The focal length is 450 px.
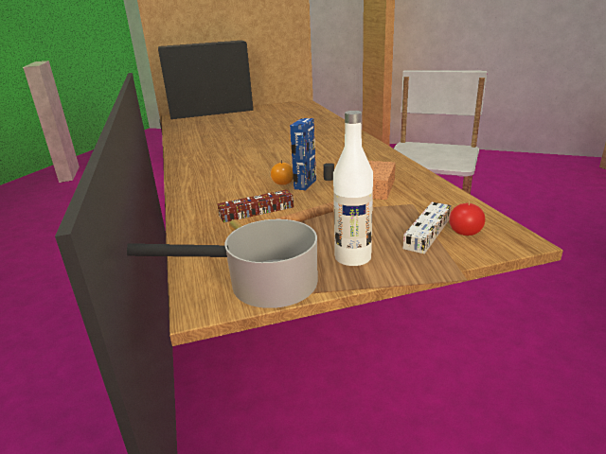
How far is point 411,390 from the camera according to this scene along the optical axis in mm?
1552

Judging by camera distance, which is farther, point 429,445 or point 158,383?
point 429,445

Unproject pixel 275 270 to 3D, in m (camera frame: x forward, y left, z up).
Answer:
(0.768, 0.047, -0.075)

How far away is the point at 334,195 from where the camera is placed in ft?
2.878

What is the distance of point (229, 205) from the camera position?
1136 millimetres

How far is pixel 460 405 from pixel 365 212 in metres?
0.955

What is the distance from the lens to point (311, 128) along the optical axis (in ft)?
4.168

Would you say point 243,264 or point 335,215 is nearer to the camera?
point 243,264

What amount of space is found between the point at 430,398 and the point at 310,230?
3.134 feet

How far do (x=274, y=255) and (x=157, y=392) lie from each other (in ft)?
1.816

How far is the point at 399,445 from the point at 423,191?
76.7cm

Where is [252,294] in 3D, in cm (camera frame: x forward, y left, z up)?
(79.9, 9.0, -12.0)

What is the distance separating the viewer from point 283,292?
792 mm

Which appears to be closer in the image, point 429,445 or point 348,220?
point 348,220

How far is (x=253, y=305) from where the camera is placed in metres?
0.811

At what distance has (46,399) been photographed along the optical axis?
159.5 centimetres

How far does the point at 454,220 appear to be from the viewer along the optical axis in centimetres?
98.7
